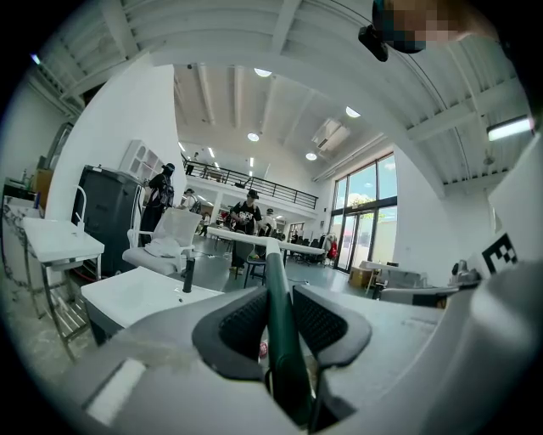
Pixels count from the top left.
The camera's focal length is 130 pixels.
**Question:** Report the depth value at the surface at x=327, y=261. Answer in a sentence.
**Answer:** The distance between the camera and the surface at x=327, y=261 comes out to 15.8 ft.

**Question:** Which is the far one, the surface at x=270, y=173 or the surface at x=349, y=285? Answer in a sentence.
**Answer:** Of the surface at x=270, y=173 and the surface at x=349, y=285, the one sitting further away is the surface at x=270, y=173.

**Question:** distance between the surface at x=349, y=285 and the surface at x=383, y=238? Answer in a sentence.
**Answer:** From the surface at x=349, y=285 to the surface at x=383, y=238 it is 6.1 ft.

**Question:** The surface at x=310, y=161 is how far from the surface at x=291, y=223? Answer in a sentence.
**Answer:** Taking depth into account, the surface at x=291, y=223 and the surface at x=310, y=161 are 11.8 ft apart.

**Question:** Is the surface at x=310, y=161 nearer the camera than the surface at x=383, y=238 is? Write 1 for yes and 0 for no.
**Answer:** 0

